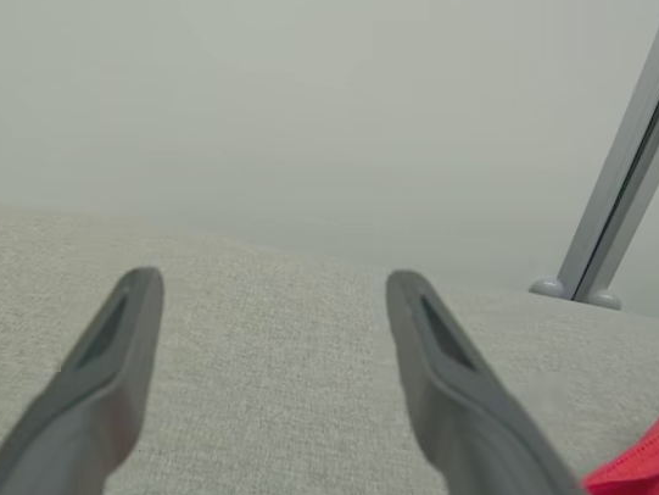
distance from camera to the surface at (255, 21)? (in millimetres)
Around 637 mm
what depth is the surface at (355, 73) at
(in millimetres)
Around 654 mm
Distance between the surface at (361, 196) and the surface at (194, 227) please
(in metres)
Around 0.213 m
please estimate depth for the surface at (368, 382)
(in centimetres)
Around 30.4 cm
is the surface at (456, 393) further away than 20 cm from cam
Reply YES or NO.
NO
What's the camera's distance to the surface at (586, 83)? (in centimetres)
Around 64.1 cm
